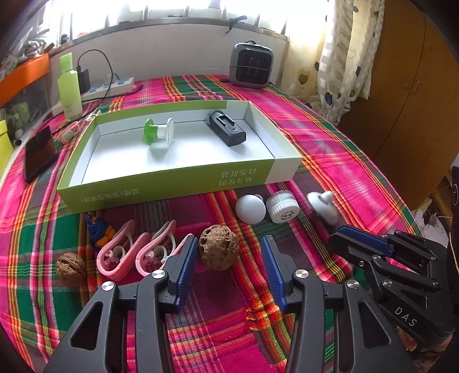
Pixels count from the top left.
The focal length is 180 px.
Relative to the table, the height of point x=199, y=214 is zero centimetres.
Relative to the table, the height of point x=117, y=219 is zero centimetres.
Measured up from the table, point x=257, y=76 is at four centimetres.
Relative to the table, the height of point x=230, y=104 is three centimetres.
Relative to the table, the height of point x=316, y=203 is two centimetres.
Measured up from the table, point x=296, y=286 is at five centimetres.
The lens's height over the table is thirteen centimetres.
